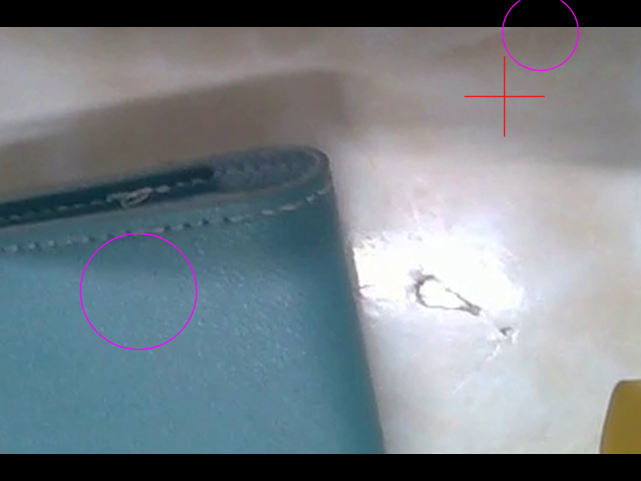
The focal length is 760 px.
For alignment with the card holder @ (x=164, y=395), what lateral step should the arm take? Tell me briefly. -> For the card holder @ (x=164, y=395): 0.016 m left.
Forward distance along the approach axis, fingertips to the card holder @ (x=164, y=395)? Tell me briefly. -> Estimated 0.022 m.
